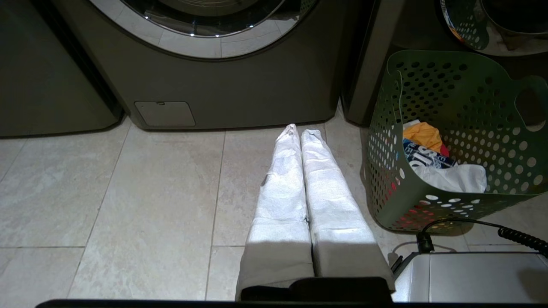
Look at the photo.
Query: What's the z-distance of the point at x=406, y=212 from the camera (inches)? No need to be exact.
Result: Maybe 24 inches.
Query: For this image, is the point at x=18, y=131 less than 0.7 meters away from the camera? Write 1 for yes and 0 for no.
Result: 0
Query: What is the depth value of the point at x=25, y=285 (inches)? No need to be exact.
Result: 27 inches or so.
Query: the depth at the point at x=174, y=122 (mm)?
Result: Its depth is about 906 millimeters.
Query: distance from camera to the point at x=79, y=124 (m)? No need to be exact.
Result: 0.91 meters from the camera.
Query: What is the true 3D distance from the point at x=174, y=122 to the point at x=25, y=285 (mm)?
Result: The distance is about 566 millimeters.
